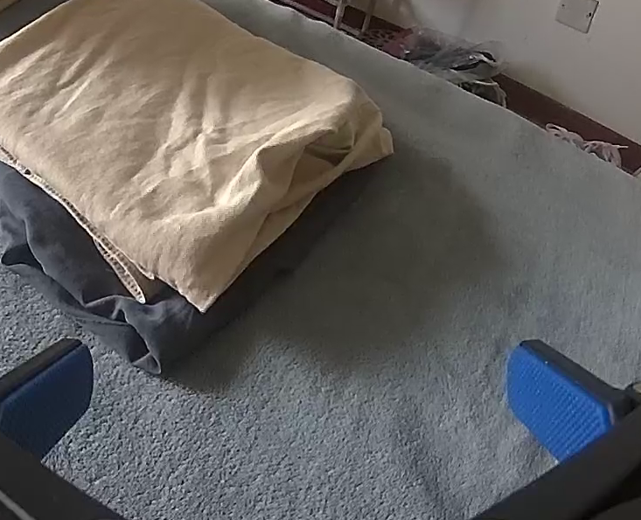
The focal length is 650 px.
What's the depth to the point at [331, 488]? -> 289 millimetres
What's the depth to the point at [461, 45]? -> 1421 millimetres
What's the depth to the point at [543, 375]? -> 112 millimetres
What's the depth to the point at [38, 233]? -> 327 millimetres
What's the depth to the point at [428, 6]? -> 1415 millimetres
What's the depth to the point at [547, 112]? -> 1438 millimetres
